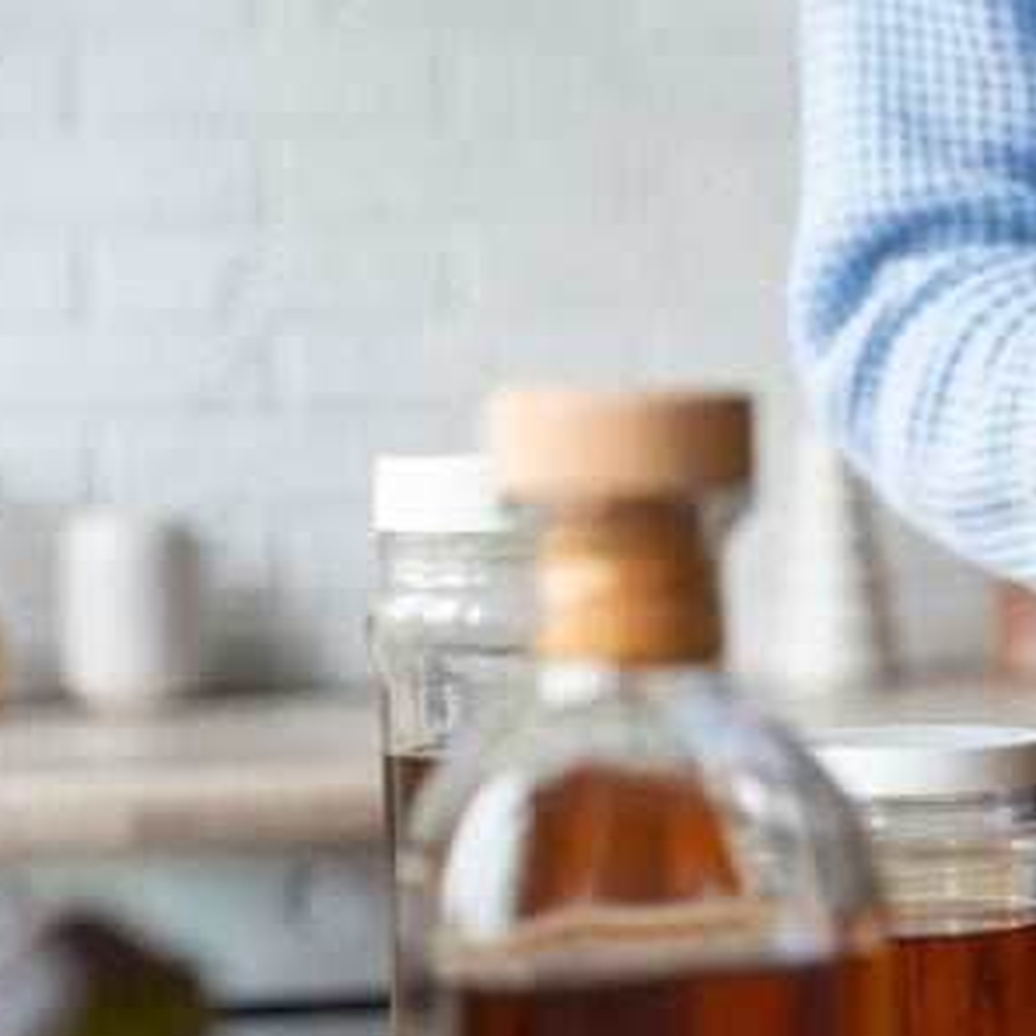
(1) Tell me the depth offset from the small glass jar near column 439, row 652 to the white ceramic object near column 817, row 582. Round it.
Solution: Around 1.9 m deeper.
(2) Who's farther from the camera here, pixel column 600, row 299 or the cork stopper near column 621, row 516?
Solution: That would be pixel column 600, row 299.
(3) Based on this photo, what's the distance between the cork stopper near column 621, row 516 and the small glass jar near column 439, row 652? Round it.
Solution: Around 0.3 m, point to point.
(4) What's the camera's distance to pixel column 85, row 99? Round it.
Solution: Maybe 3.2 m.
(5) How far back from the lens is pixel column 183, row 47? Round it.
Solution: That's 3.2 m.
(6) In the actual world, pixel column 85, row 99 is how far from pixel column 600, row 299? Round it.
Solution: It comes to 0.3 m.
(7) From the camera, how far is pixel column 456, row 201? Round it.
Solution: The camera is 3.2 m from pixel column 456, row 201.
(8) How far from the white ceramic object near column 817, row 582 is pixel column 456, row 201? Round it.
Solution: Estimated: 0.3 m.
